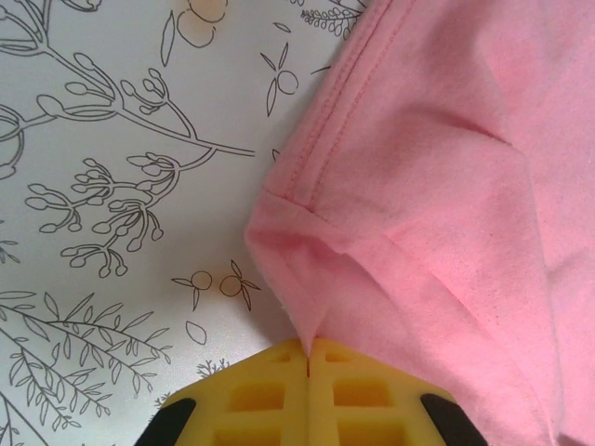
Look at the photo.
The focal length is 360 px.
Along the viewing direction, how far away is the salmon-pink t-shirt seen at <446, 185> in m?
0.123 m
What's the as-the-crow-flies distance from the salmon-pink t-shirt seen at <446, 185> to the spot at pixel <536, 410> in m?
0.113 m
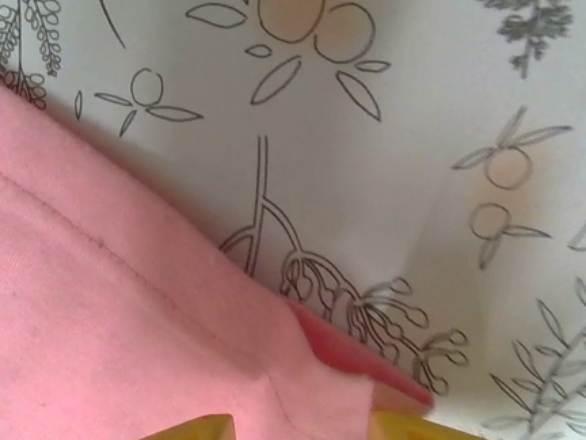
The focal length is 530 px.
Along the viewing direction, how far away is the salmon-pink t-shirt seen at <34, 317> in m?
0.118 m
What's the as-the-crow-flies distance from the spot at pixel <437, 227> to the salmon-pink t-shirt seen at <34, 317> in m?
0.090 m
